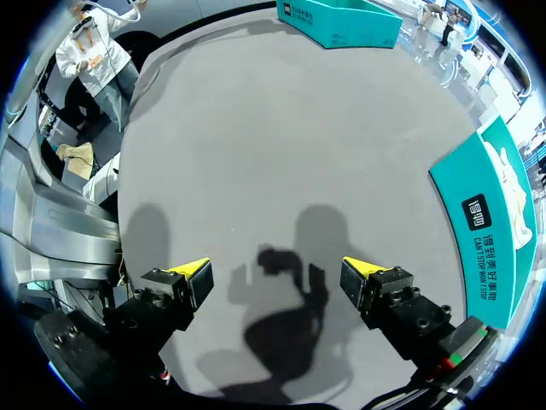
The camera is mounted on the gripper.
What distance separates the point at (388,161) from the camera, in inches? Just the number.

10.2

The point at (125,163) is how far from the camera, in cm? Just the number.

31.5

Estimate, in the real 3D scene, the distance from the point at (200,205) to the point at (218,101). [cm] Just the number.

22.4

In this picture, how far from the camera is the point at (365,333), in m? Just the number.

0.187

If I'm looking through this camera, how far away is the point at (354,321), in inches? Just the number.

7.7

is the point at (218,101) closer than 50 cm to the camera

Yes

